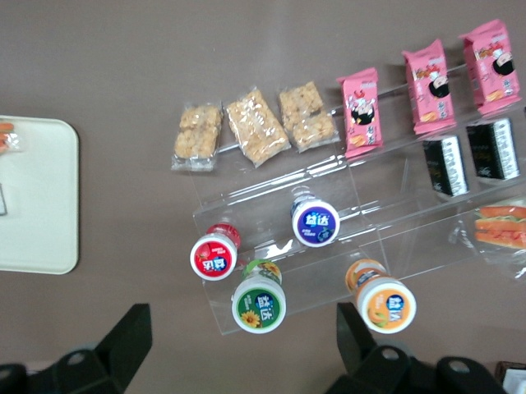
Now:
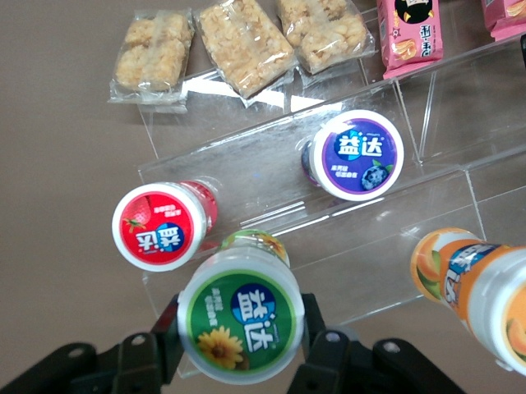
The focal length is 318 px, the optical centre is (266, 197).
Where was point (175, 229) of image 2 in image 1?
[222, 259]
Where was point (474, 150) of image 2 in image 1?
[409, 195]
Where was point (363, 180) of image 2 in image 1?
[318, 237]
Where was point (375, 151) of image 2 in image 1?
[324, 222]
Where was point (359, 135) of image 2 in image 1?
[316, 214]
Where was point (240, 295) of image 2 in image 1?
[258, 297]
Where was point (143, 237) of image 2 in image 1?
[206, 263]
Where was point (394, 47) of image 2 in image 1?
[351, 139]
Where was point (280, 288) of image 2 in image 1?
[275, 295]
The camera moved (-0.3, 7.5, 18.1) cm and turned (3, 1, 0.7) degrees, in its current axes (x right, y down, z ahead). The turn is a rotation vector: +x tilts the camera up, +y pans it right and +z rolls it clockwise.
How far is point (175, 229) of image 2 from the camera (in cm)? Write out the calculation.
Same point in image 1: (222, 259)
Lens distortion: small
Without the rotation = (222, 259) rotated by (-3, -1, -0.7) degrees = (217, 277)
Disparity in y = 277 - 229 = 48 px
Pixels from centre = 277 - 197 = 80 px
Depth = (focal length * move down - pixels from centre * move ahead) / disparity = (318 * 7.5 - 80 * 18.1) / 48 = (2385 - 1448) / 48 = 937 / 48 = 19.5 cm
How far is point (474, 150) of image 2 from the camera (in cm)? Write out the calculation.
Same point in image 1: (409, 195)
Lens distortion: small
Without the rotation = (409, 195) rotated by (-3, -1, -0.7) degrees = (403, 210)
Disparity in x = 403 - 474 = -71 px
Pixels from centre = 403 - 266 = 137 px
Depth = (focal length * move right - pixels from centre * move ahead) / disparity = (318 * (-0.3) - 137 * 18.1) / (-71) = (-95.4 - 2479.7) / (-71) = -2575.1 / (-71) = 36.3 cm
